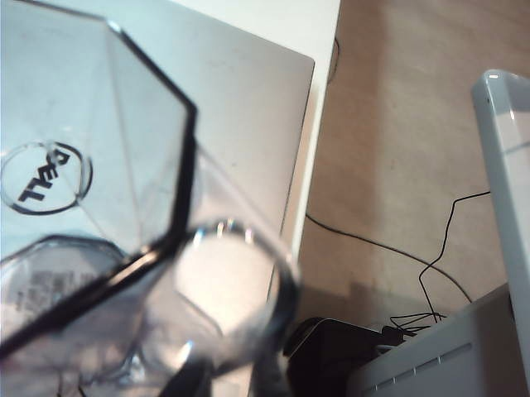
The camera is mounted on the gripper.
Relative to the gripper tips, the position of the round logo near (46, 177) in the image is higher.
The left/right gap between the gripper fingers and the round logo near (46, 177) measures 9 cm left.
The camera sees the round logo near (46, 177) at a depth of 17 cm.
